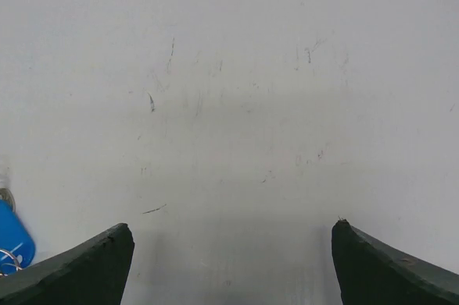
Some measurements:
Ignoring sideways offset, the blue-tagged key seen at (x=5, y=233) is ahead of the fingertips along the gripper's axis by 1.8 cm.
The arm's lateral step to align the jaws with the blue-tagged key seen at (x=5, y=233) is 12.6 cm left.
